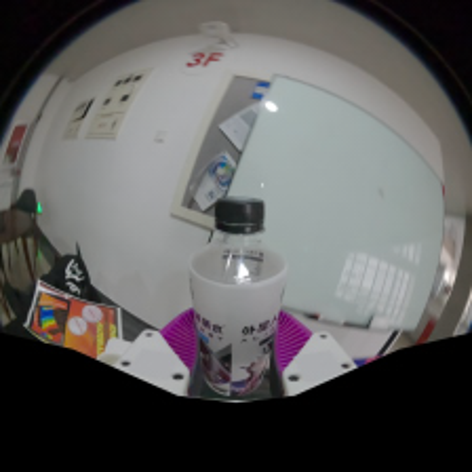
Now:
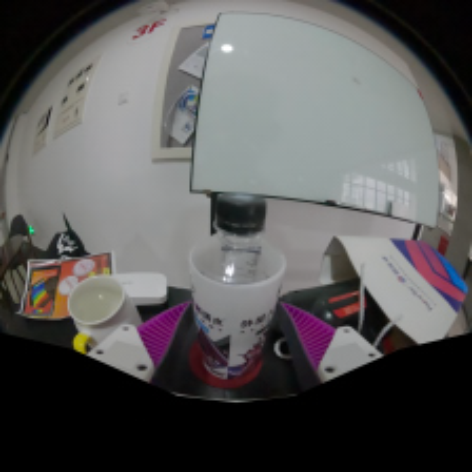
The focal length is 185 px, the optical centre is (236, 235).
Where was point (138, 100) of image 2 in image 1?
[173, 145]
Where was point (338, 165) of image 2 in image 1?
[332, 284]
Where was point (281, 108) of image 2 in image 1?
[298, 222]
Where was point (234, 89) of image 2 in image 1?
[262, 190]
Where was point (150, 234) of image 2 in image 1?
[150, 278]
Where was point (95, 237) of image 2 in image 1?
[98, 255]
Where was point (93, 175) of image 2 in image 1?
[113, 200]
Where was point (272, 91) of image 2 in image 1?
[296, 201]
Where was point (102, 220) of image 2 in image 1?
[109, 244]
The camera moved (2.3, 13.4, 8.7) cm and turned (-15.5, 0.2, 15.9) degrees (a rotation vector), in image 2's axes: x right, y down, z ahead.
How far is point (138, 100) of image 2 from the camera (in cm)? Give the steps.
Same point in image 1: (173, 145)
Lens distortion: too large to triangulate
Depth ≈ 74.1 cm
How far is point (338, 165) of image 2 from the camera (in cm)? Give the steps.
Same point in image 1: (332, 284)
Lens distortion: too large to triangulate
Depth ≈ 47.2 cm
